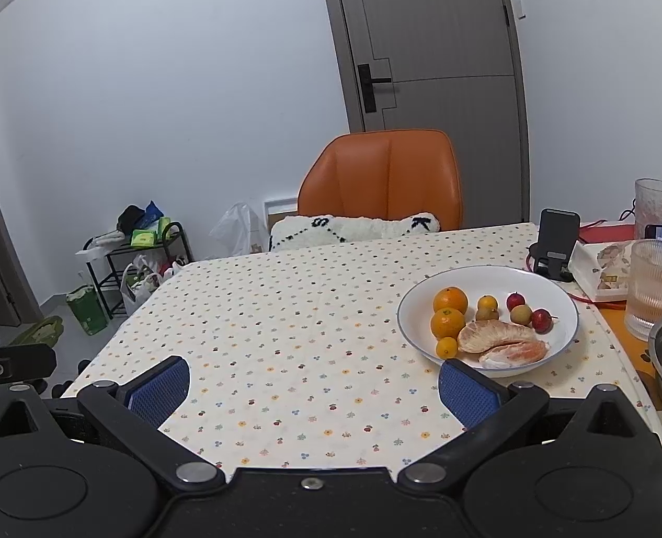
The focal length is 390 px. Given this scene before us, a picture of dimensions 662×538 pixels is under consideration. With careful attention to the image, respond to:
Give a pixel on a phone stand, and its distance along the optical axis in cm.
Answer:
(557,240), 51.0 cm

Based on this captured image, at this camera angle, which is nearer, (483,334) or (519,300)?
(483,334)

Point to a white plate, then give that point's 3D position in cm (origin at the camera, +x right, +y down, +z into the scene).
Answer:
(557, 290), at (26.9, 2.5, 40.7)

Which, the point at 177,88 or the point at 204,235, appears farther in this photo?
the point at 204,235

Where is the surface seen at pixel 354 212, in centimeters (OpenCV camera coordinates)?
(6.6, -15.7, 106.9)

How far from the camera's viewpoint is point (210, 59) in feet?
5.51

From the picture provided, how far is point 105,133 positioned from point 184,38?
0.72 m

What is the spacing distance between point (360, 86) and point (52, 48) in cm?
188.5

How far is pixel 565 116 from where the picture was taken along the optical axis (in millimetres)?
1237

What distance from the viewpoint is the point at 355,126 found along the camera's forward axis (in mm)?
1771

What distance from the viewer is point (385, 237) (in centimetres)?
93.3

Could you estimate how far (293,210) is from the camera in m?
1.90

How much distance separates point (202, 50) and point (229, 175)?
680 mm

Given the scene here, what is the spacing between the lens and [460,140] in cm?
174.6

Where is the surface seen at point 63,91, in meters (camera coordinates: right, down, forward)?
(-1.592, -1.070, 1.760)

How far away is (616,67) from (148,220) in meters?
2.21

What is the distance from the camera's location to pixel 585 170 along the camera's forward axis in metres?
1.17

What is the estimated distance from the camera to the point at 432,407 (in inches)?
13.46

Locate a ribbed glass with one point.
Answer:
[657,287]

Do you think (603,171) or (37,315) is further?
(37,315)
